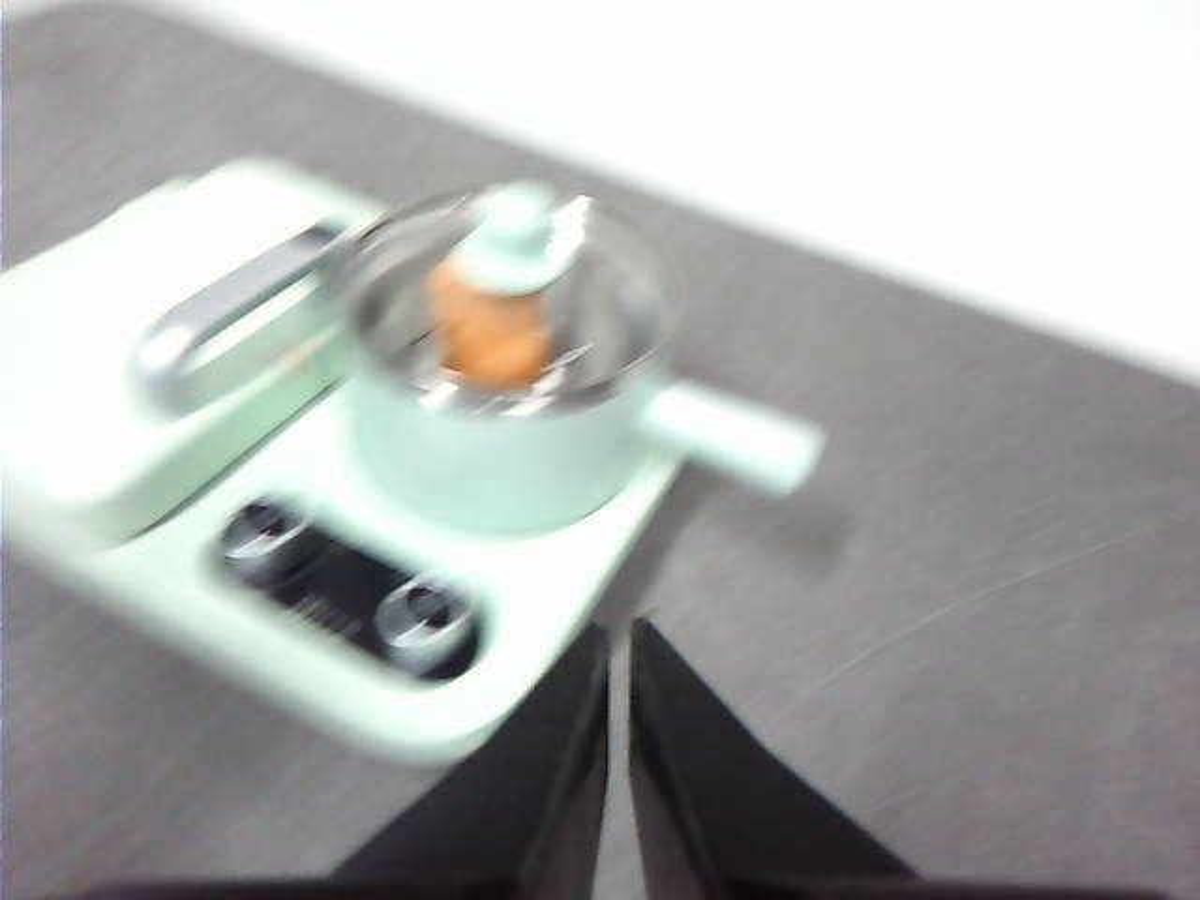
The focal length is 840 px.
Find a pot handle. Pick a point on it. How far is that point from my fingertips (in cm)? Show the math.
Where the fingertips would meet: pixel (621, 650), depth ≈ 12.3 cm
Pot handle: pixel (756, 445), depth ≈ 38.5 cm
Forward = object depth - fingertip depth = 38.5 - 12.3 = 26.2 cm
Right of the fingertips ≈ 6.3 cm
Down from the fingertips ≈ -3.1 cm
Straight-line distance = √(forward² + right² + down²) = √(26.2² + 6.3² + (-3.1)²) = 27.1 cm
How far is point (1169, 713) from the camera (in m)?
0.452
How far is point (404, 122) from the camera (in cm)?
79.8
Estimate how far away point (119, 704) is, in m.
0.377
